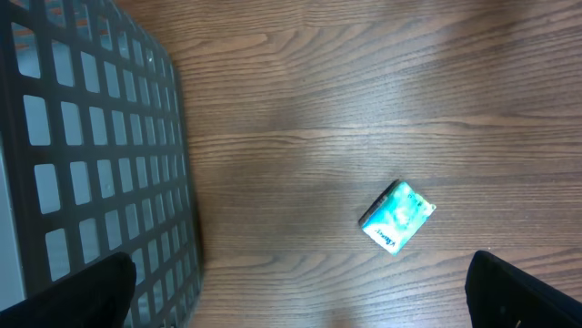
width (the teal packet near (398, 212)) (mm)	71
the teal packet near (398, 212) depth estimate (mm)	335
